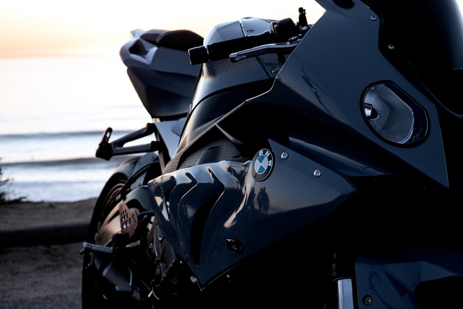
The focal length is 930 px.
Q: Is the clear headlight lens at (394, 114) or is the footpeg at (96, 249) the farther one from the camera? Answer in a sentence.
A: Looking at the clear headlight lens at (394, 114) and the footpeg at (96, 249), the one further back is the footpeg.
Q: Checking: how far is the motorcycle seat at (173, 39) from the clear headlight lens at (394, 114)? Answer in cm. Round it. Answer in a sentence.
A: Taking depth into account, the motorcycle seat at (173, 39) and the clear headlight lens at (394, 114) are 139 cm apart.
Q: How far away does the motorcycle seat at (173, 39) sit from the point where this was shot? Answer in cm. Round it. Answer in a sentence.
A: The distance between the lens and the motorcycle seat at (173, 39) is 287 cm.
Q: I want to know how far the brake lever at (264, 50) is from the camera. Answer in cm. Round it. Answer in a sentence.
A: The depth of the brake lever at (264, 50) is 171 cm.
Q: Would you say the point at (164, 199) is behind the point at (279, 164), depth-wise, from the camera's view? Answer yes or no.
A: Yes
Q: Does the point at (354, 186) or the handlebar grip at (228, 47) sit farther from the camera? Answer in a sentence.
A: Between the point at (354, 186) and the handlebar grip at (228, 47), the more distant from the lens is the handlebar grip at (228, 47).
